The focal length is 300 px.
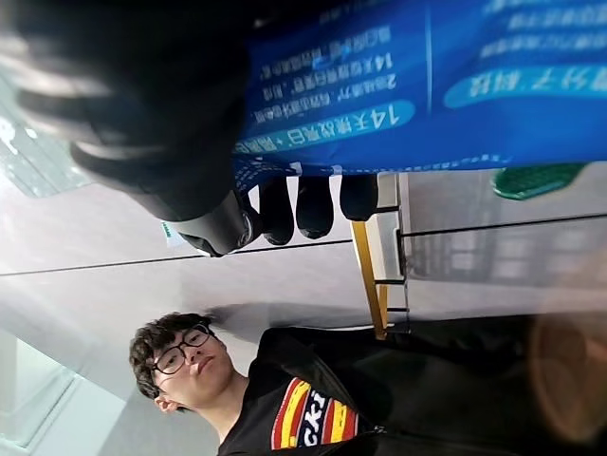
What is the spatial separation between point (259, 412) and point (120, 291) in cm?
43.7

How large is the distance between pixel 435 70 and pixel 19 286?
1.07 meters

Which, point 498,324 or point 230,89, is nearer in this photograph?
point 230,89

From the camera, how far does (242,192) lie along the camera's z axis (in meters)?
0.10

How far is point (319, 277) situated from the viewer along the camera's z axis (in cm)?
51.4

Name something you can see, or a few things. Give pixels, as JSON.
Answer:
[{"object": "blue tube", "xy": [427, 95]}]

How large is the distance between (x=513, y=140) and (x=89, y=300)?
900 millimetres

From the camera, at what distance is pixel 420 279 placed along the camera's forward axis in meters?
0.46

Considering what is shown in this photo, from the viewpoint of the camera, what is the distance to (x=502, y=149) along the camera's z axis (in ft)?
0.27

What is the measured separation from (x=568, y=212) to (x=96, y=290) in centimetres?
87.5

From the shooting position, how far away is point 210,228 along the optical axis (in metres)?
0.09

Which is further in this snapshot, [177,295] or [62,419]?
[62,419]

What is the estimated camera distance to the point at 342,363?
44.8cm

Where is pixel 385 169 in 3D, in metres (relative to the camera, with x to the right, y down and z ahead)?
(0.030, -0.023, 0.093)

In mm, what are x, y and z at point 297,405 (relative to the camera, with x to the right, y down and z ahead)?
(12, 232, 434)

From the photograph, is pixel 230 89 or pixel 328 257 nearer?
pixel 230 89

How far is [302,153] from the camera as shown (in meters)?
0.09

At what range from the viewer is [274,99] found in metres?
0.08
